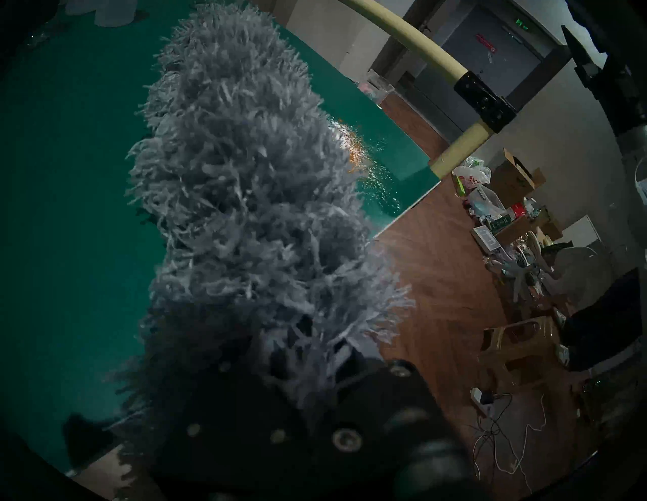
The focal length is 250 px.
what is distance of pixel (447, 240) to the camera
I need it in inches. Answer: 74.5
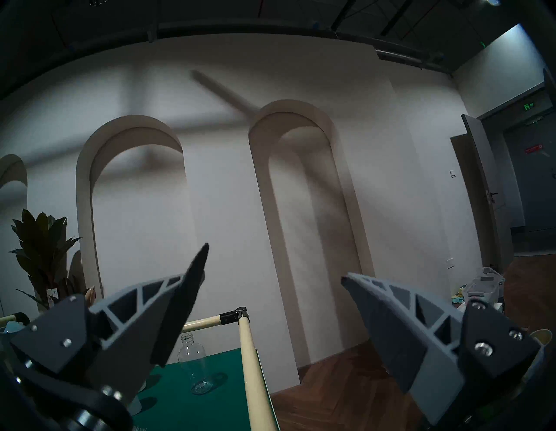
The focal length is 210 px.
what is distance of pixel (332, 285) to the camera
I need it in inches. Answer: 69.6
